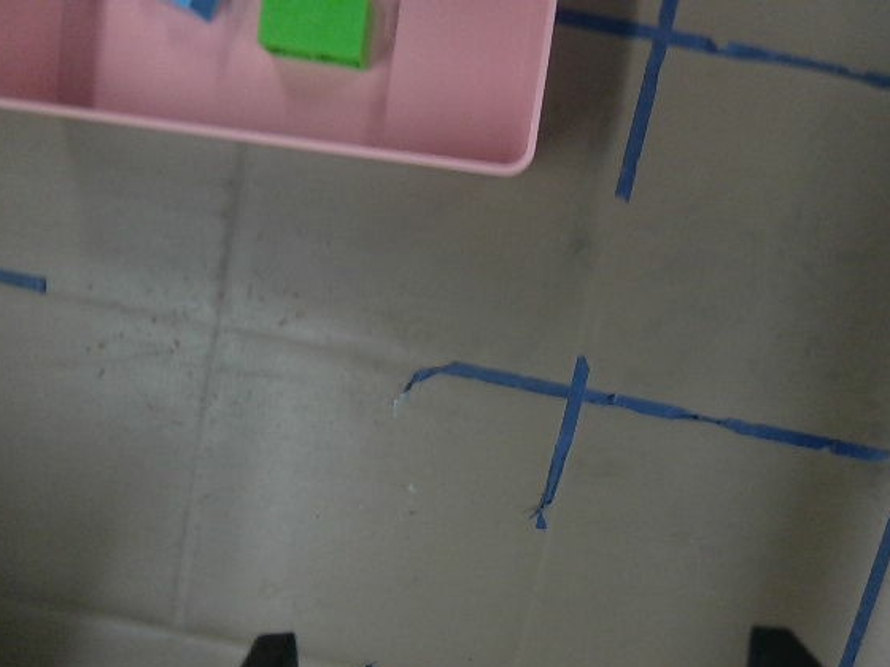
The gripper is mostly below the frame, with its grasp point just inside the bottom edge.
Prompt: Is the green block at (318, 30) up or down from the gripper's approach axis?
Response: It's up.

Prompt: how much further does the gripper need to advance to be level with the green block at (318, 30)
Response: 30.5 cm forward.

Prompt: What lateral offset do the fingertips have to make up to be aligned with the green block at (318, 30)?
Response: About 10.1 cm to the left.

